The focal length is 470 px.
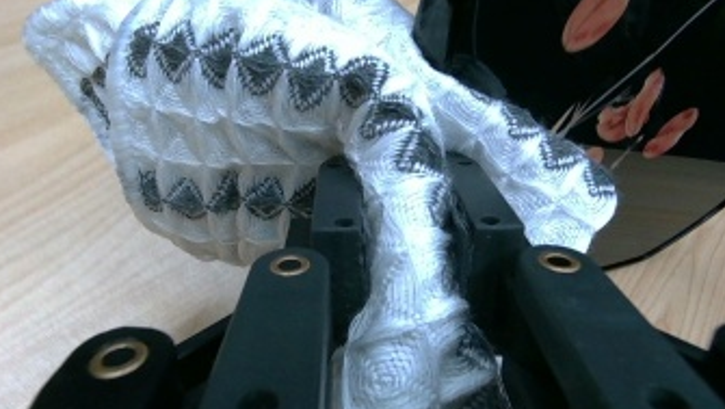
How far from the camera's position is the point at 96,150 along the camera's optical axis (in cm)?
18.6

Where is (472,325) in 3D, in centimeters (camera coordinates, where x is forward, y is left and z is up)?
(8.3, -2.0, -2.2)

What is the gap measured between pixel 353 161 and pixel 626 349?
5.8 cm

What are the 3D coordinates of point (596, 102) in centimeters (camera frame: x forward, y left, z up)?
(12.7, -6.4, 2.8)

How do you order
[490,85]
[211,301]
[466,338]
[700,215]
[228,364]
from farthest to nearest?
[700,215] → [211,301] → [490,85] → [466,338] → [228,364]

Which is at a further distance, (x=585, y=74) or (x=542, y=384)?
(x=585, y=74)

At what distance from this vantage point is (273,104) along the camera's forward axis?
0.096 metres

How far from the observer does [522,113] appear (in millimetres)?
102

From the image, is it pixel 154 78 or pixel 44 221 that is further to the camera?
pixel 44 221

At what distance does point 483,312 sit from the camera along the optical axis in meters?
0.084

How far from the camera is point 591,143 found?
140 millimetres

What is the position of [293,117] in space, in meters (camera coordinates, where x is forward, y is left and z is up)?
(0.097, 0.014, 0.018)

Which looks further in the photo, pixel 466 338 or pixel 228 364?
pixel 466 338

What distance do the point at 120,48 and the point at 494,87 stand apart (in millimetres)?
81

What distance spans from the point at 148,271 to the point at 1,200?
5.8cm

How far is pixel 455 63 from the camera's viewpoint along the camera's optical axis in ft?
0.343

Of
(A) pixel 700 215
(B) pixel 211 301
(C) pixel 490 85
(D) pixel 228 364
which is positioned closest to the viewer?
(D) pixel 228 364

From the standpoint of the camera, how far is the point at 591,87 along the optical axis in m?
0.123

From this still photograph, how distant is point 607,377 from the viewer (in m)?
0.053

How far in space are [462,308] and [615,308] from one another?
25 millimetres

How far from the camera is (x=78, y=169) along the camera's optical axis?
17.8 cm

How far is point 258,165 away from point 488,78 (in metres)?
0.055

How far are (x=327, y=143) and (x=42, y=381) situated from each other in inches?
4.40
